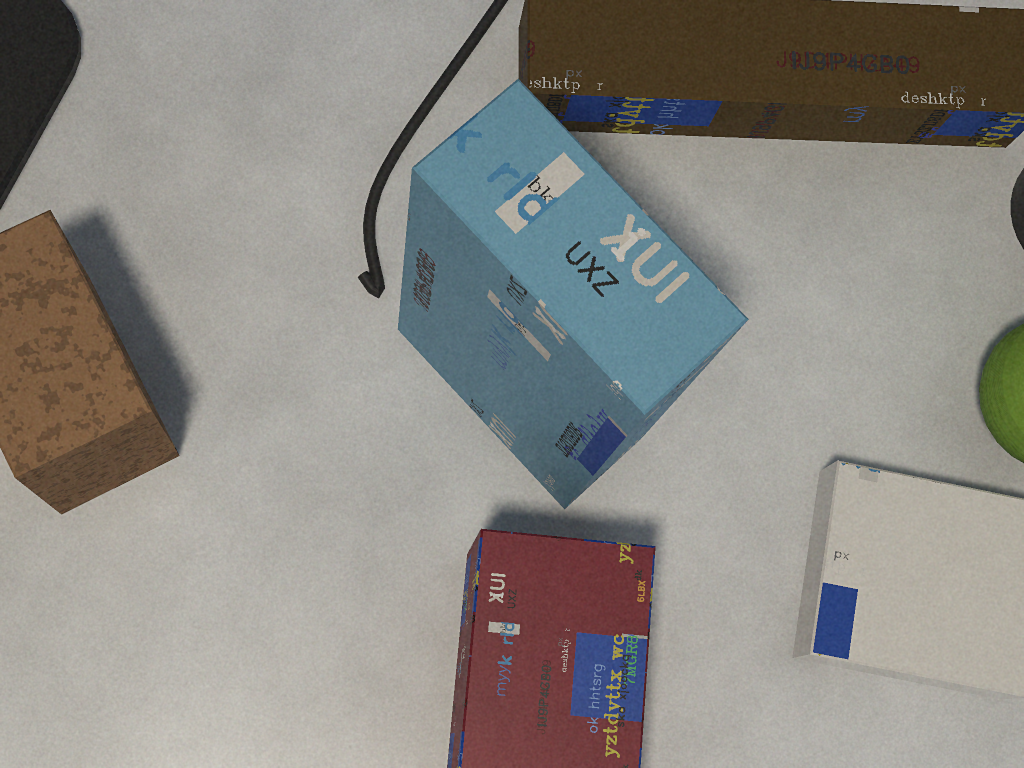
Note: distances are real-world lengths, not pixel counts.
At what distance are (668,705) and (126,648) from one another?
0.198 meters

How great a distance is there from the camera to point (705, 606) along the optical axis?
61.0cm

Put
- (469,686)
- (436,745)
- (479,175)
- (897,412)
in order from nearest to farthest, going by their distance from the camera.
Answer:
1. (479,175)
2. (469,686)
3. (436,745)
4. (897,412)

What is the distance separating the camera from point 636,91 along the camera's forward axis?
611mm

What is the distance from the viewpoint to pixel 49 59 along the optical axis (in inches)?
24.52

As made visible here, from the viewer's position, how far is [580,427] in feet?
1.656

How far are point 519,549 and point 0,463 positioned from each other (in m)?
0.202

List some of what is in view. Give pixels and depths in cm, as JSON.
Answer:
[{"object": "box", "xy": [551, 294], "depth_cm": 44.4}]

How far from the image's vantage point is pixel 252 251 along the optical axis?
62.4 centimetres

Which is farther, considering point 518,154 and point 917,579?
point 917,579

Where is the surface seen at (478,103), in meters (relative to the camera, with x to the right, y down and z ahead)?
(-0.013, -0.111, 0.645)

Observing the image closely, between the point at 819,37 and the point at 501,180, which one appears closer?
the point at 501,180

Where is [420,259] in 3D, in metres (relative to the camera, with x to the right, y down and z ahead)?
(-0.029, -0.039, 0.515)

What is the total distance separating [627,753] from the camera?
1.716 ft

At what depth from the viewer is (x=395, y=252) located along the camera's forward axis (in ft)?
2.063

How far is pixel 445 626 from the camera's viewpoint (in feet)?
1.966

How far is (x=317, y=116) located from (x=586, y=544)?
0.698ft

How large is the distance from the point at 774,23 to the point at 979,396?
16.6cm
